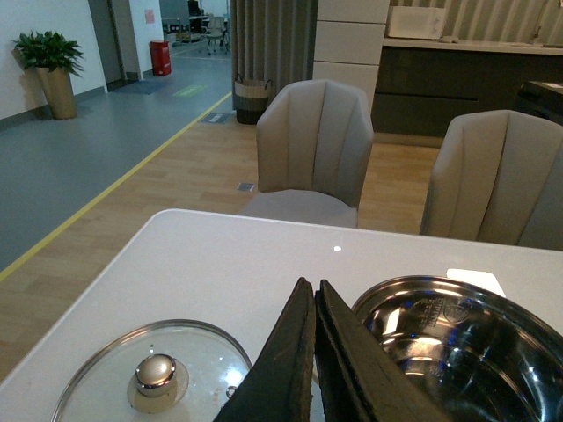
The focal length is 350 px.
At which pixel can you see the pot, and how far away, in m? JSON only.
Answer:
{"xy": [449, 338], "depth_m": 0.436}

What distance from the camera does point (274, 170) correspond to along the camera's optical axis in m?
1.55

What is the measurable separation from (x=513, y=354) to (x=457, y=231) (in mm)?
889

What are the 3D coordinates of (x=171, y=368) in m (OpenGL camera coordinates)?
(-0.127, -0.176, -0.404)

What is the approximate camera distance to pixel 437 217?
1.13 m

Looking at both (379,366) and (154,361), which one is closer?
(379,366)

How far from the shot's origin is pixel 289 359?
6.8 centimetres

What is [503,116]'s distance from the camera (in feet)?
3.63

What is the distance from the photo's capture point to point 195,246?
2.391ft

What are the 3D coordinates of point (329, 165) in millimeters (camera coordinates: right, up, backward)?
(210, 219, -1519)

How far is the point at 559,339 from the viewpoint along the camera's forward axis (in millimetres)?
372

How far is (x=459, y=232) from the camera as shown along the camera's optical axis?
121.0cm

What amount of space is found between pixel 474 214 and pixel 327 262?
0.75 meters

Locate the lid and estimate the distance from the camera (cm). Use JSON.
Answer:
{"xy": [154, 374], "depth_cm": 39.5}

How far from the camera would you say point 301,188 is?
1.62m

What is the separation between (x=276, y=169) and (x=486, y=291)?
3.911ft

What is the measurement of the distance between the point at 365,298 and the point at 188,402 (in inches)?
9.80

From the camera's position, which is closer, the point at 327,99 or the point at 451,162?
the point at 451,162

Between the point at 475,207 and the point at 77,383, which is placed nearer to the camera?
the point at 77,383
